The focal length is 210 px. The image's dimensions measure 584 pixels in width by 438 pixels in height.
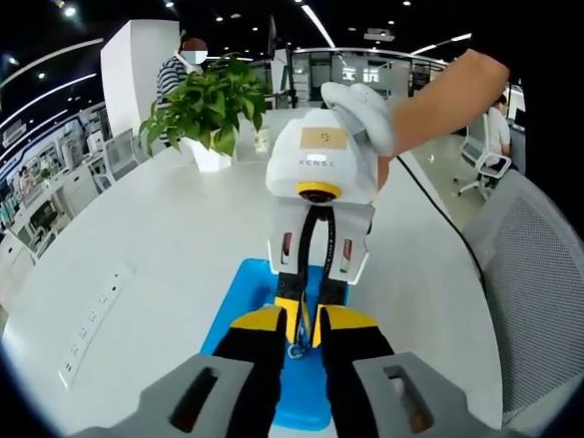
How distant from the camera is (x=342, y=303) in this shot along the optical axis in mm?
157

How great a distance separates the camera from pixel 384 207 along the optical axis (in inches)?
15.23

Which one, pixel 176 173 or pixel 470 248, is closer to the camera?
pixel 470 248

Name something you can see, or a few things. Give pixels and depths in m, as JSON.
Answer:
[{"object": "container", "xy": [238, 292], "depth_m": 0.219}]

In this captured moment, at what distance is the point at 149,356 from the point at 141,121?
10.234 feet

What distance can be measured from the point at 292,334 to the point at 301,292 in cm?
4.0

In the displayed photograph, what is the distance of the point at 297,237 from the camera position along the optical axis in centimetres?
17.1

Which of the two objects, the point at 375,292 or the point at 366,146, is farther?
the point at 375,292

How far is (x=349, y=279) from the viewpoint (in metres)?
0.157

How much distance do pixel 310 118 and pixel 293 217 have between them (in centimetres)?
8.3

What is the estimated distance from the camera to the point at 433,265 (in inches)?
10.15

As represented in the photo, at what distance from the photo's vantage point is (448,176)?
2.013 meters

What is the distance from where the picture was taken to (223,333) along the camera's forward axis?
18.3 centimetres

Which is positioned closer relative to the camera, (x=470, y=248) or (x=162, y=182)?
(x=470, y=248)

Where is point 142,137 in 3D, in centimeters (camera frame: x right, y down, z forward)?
(-40.9, -21.6, 43.3)

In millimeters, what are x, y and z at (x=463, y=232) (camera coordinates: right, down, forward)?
(322, 30, 300)

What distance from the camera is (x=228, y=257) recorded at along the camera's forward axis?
1.043 ft

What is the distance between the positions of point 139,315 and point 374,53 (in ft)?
21.054
